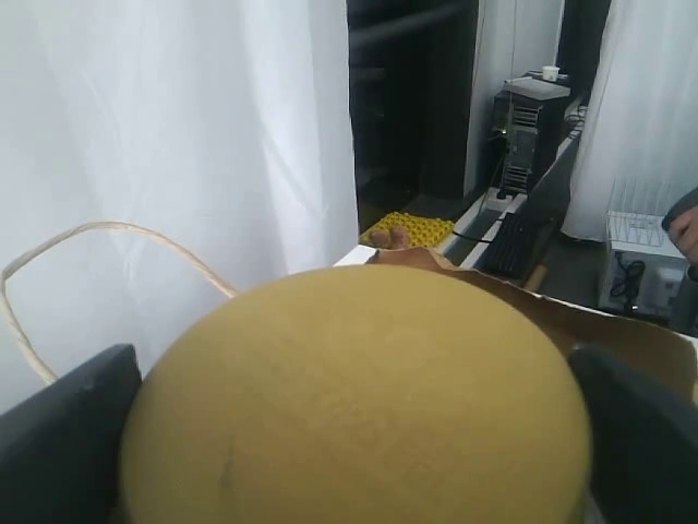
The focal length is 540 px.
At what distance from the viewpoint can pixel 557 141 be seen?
8.277ft

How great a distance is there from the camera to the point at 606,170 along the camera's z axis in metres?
1.958

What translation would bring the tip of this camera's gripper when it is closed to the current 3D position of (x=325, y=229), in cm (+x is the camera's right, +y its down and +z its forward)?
(-3.6, -4.4, 69.9)

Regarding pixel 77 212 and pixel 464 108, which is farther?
pixel 464 108

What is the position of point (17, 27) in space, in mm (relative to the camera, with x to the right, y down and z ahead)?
(-250, -159, 410)

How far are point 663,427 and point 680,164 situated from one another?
2069mm

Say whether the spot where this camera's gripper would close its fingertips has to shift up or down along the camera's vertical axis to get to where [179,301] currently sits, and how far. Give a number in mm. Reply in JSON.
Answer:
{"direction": "down", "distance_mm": 41}

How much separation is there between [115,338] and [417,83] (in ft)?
6.376

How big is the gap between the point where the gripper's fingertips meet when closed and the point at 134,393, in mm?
47

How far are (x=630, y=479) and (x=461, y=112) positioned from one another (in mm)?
2236

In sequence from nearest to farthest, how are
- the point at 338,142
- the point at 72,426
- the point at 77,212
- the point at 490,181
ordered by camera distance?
the point at 72,426
the point at 77,212
the point at 338,142
the point at 490,181

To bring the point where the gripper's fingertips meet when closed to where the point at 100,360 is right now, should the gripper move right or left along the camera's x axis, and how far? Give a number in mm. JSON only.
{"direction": "left", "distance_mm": 50}

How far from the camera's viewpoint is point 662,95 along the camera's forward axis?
1.788 m

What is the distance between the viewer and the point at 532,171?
238.0cm

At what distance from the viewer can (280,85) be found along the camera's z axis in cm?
66.6

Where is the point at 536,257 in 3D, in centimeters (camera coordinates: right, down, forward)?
(67.2, 6.9, 192.9)

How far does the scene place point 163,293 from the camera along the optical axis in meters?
0.587

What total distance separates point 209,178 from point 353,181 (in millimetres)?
304

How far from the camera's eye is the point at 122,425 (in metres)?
0.108

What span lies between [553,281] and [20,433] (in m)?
1.944

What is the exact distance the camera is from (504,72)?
232.0 cm

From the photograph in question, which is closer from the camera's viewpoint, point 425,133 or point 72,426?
point 72,426

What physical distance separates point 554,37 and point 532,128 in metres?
0.820

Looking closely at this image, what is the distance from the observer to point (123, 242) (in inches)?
20.91

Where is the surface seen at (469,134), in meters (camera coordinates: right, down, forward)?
(0.505, -0.428, 2.237)

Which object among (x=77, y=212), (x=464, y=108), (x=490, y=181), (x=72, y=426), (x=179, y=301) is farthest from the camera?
(x=490, y=181)

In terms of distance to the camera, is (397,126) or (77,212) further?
(397,126)
